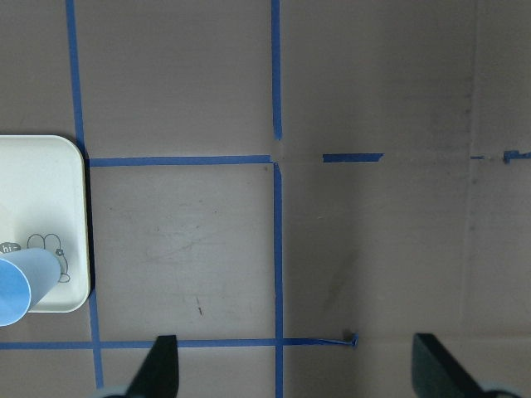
Query: I want to know the distance between the gripper fingertips and the cup at (x=30, y=271). Measure in millimeters. Format: JSON
Result: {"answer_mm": 377}
